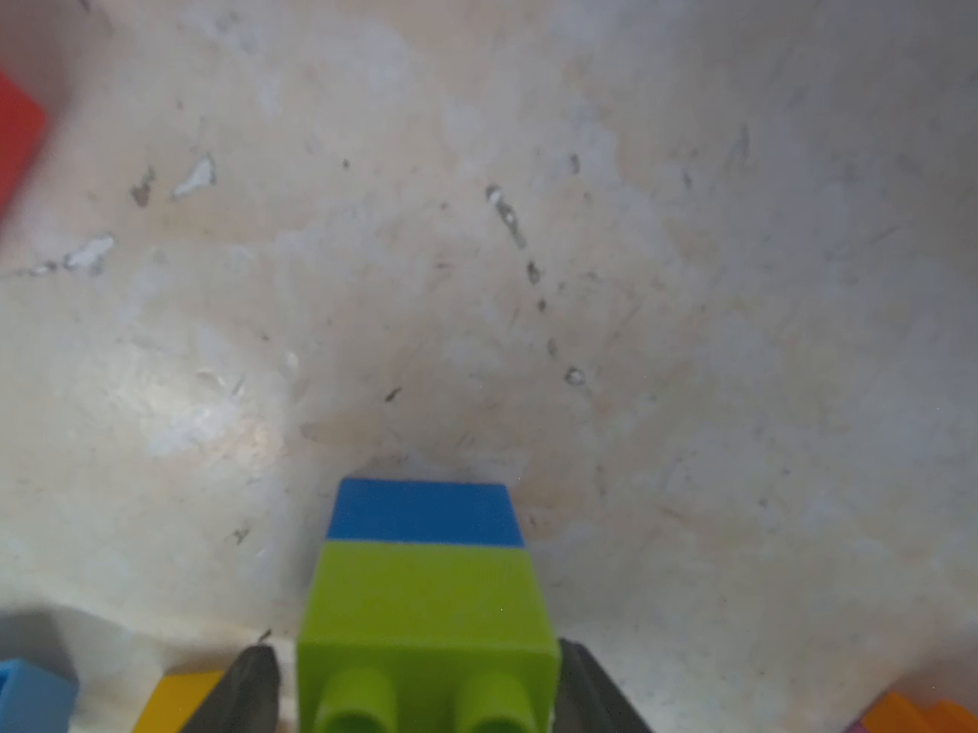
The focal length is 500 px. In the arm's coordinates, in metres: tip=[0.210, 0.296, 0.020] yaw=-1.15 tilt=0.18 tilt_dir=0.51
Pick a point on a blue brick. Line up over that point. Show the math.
Blue brick: pixel (384, 512)
Where the gripper would land: (420, 621)
Error right in the picture ≈ -0.006 m
Error up in the picture ≈ 0.029 m
Picture right, in the arm's axes = (cos(yaw), sin(yaw)) = (cos(-1.15), sin(-1.15)) = (0.408, -0.913)
Picture up, in the arm's axes = (-sin(yaw), cos(yaw)) = (0.913, 0.408)
Move = error right × picture right + error up × picture up = -0.006 × (0.408, -0.913) + 0.029 × (0.913, 0.408) = (0.024, 0.017) m
Goal = tip + move = (0.210, 0.296) + (0.024, 0.017) = (0.234, 0.313) m
Length of the move = √(0.024² + 0.017²) = 0.029 m
Lined up to begin with (within 0.02 m)? 0.029 ≥ 0.02, so no
